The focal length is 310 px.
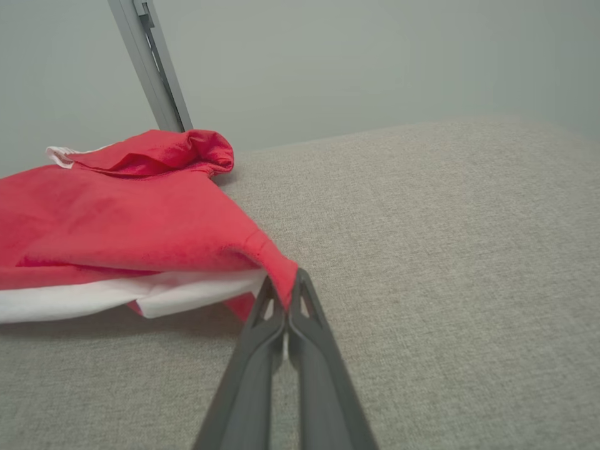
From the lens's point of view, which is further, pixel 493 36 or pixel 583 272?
pixel 493 36

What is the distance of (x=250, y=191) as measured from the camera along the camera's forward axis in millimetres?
247

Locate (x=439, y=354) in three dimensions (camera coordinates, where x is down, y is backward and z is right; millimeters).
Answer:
(54, -128, 58)

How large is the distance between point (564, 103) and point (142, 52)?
0.825 meters

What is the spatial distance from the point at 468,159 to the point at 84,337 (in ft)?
0.933

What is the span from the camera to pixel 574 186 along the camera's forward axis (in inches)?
8.40

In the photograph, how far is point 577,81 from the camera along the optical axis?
64.4 centimetres

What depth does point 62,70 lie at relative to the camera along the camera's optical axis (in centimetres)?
52.2

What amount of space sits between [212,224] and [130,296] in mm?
51

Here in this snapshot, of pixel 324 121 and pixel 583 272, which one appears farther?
pixel 324 121

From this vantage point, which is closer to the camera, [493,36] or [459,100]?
[493,36]

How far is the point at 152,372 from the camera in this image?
128 millimetres

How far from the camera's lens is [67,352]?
13.8 centimetres

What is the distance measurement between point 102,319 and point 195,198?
3.35 inches

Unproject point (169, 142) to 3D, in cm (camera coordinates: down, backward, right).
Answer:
(-6.7, -25.1, -10.6)

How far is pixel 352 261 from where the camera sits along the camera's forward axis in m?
0.171

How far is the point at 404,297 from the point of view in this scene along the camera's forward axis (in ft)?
0.495

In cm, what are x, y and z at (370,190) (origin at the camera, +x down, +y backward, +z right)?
(-2.4, -22.8, 5.1)

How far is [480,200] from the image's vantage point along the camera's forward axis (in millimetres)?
206

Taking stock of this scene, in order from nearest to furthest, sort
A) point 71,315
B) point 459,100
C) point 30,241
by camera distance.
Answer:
point 71,315 → point 30,241 → point 459,100

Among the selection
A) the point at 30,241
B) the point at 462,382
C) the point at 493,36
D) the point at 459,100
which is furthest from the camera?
the point at 459,100

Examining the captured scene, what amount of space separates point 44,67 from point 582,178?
0.738 metres

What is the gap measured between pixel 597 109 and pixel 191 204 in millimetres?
886
